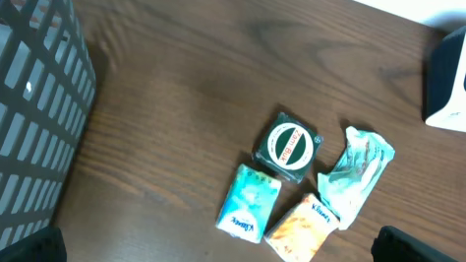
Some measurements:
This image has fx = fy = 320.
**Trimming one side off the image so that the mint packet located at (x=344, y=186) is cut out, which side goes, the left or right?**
right

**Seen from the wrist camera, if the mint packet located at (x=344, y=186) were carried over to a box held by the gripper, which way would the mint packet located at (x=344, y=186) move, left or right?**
left

